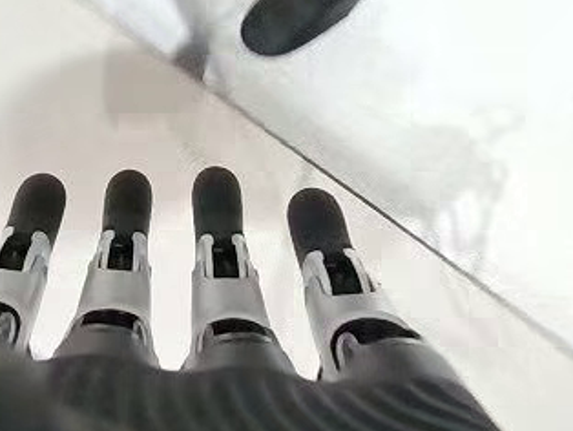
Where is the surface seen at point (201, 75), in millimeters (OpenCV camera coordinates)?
(-84, -145, 586)

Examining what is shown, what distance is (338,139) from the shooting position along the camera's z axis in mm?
600

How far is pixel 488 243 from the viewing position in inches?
24.51

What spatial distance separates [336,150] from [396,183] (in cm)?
6.4

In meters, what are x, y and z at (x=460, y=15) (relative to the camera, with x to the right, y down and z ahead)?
(0.141, -0.172, 0.540)

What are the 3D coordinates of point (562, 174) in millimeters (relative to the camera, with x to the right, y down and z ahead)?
(228, -40, 589)

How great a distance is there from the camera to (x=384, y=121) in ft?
1.93

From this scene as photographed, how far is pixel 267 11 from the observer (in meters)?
0.52

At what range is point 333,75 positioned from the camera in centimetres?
57.3

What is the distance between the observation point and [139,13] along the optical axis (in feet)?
1.84

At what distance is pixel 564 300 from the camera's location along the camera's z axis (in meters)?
0.63

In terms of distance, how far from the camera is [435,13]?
54.1 centimetres

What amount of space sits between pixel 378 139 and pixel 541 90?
0.13 metres

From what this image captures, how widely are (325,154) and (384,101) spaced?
7.3 cm

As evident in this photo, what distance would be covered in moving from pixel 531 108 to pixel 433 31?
10.5 centimetres

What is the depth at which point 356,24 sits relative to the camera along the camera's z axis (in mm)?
551
